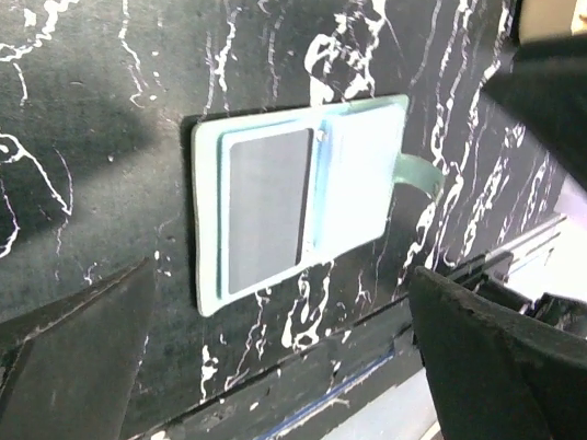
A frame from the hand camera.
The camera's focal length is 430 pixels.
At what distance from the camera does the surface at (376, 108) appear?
25.4 cm

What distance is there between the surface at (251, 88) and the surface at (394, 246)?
20.2 cm

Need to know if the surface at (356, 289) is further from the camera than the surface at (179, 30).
yep

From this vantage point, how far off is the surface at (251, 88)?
19.8 cm

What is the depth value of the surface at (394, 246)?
35.2 cm

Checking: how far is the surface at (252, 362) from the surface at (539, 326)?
22.0 cm

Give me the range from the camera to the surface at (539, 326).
9.2 cm

